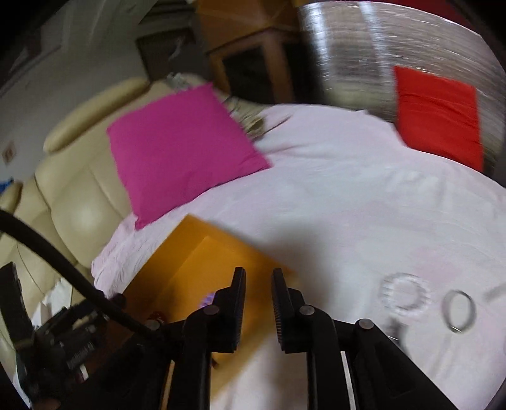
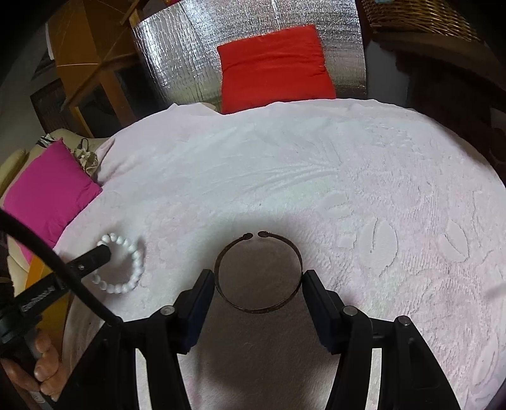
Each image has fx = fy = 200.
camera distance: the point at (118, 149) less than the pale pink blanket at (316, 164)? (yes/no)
No.
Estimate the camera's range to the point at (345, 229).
About 159 mm.
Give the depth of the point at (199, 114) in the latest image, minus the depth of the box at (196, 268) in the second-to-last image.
192 mm.
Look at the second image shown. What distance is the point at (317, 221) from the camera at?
About 172 mm.
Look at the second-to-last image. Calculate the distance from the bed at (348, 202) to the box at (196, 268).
About 284 mm.
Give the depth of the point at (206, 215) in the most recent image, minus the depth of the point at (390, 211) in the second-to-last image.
-65 mm.
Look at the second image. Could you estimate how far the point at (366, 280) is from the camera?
About 126 mm.
